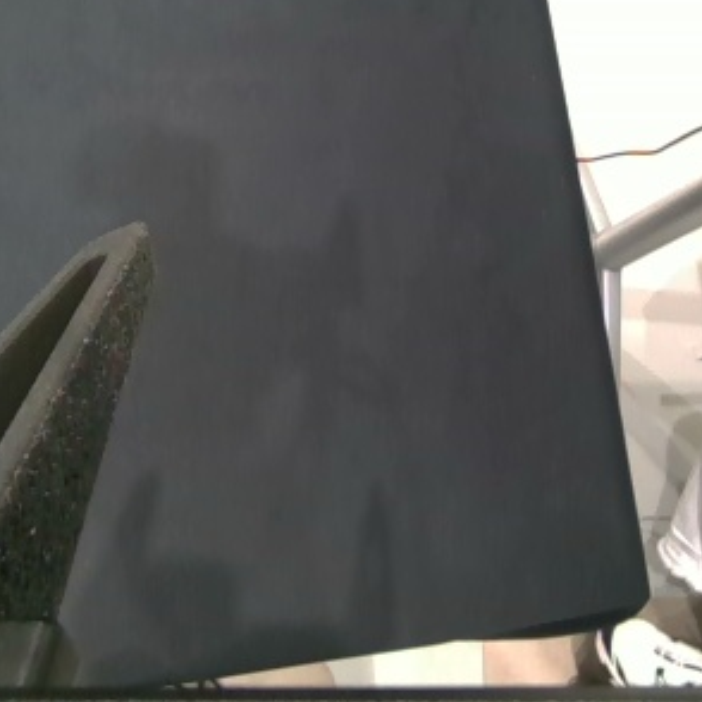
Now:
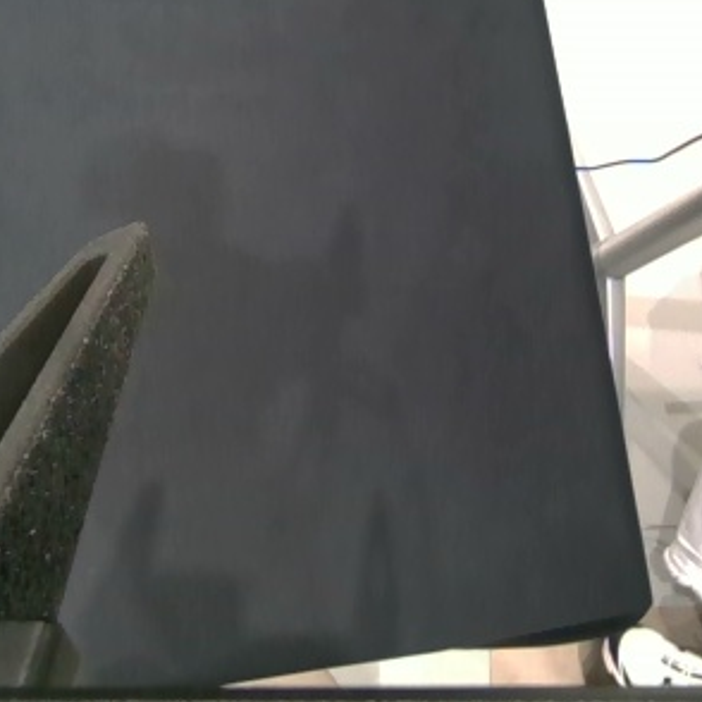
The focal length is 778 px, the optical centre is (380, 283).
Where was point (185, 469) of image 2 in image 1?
[181, 460]
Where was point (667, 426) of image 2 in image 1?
[661, 418]
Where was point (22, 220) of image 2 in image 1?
[17, 209]
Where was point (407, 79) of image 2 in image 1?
[407, 69]
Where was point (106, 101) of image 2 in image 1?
[102, 88]
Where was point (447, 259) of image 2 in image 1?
[446, 250]
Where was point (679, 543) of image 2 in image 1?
[673, 534]
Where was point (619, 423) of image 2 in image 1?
[617, 417]
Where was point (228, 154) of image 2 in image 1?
[225, 142]
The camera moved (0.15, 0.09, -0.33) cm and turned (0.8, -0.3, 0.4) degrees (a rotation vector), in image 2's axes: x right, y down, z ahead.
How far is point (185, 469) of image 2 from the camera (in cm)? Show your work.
Same point in image 1: (181, 460)
Lens distortion: small
With the camera's turn undone = (181, 460) rotated by (-0.8, 0.3, -0.4) degrees = (186, 473)
Parallax in y = 473 − 469 = 4 px, too small to triangulate
Depth ≈ 34.5 cm
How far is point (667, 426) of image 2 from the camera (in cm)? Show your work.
Same point in image 1: (661, 418)
Lens distortion: small
With the camera's turn undone = (661, 418) rotated by (-0.8, 0.3, -0.4) degrees = (667, 427)
Parallax in y = 427 − 426 = 1 px, too small to triangulate
Depth ≈ 125.9 cm
